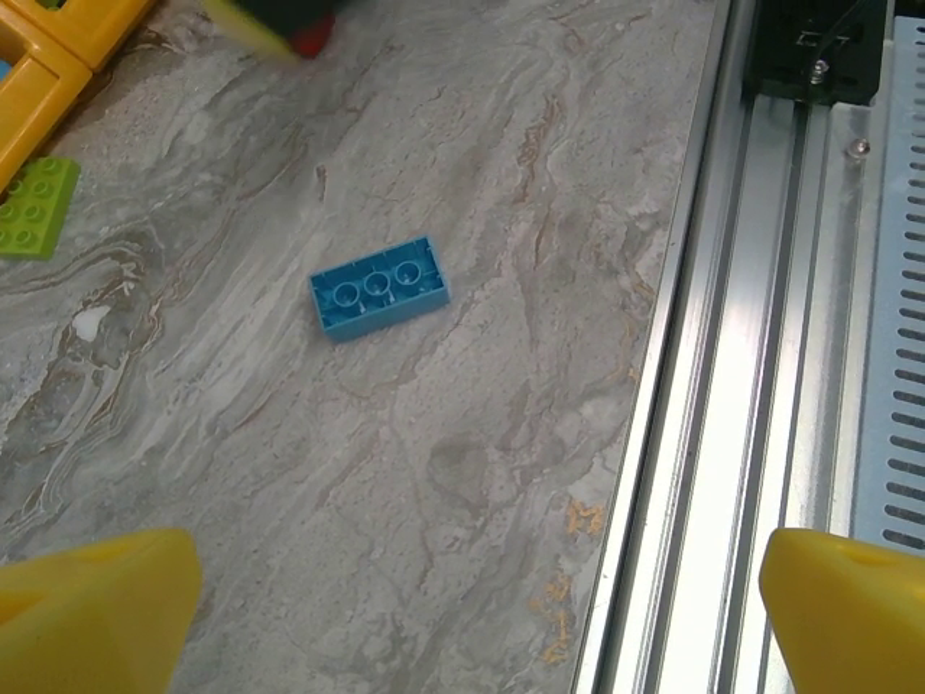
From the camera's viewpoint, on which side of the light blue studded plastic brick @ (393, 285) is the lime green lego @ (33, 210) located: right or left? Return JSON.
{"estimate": "left"}

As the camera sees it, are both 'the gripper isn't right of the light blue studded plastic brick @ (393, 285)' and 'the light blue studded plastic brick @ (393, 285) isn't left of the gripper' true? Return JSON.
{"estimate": "no"}

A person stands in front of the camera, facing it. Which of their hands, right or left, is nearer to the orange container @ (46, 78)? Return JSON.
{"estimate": "right"}

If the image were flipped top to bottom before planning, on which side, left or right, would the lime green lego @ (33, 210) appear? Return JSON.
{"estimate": "left"}

